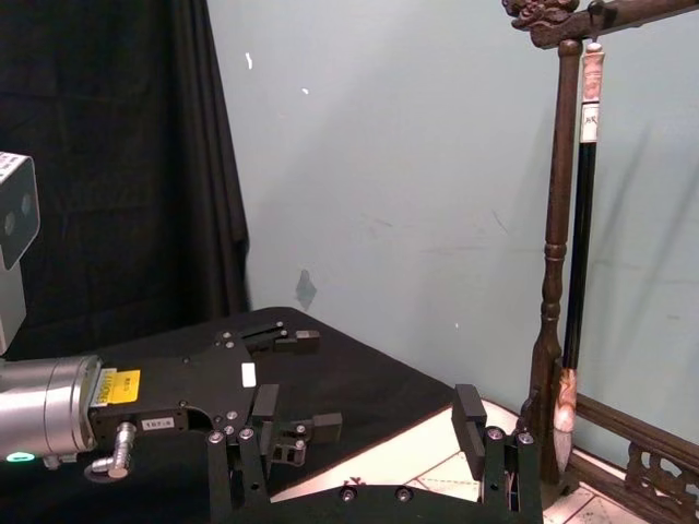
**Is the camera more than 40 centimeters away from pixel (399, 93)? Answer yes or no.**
Yes

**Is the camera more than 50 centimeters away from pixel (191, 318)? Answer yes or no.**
Yes

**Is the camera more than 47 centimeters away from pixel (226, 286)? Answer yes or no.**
Yes

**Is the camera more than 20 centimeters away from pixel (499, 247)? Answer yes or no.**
Yes

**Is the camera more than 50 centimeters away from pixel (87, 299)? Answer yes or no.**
Yes

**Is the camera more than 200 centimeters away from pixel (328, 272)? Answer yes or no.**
No

